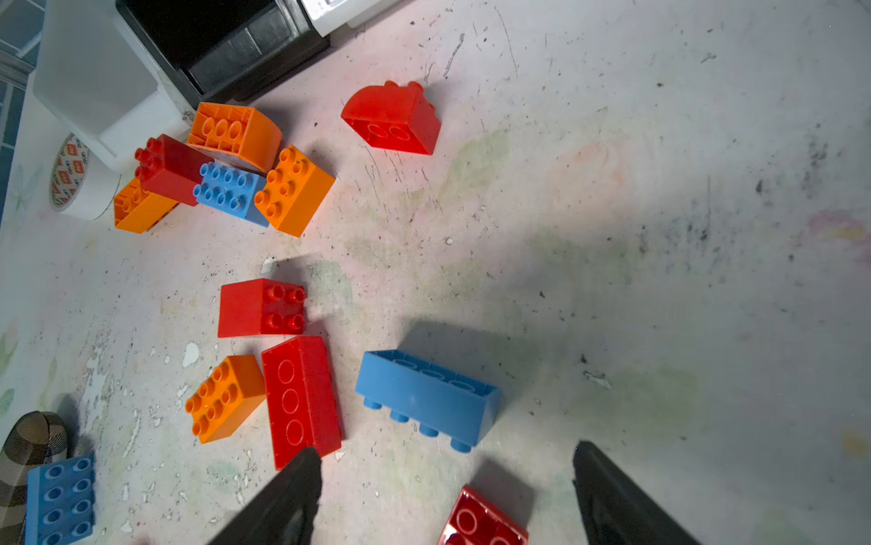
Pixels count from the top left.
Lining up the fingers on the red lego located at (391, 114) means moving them 1.1 inches to the left and 3.5 inches up.
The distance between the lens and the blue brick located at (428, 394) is 5.4 inches.
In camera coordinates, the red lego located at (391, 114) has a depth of 6.6 inches.
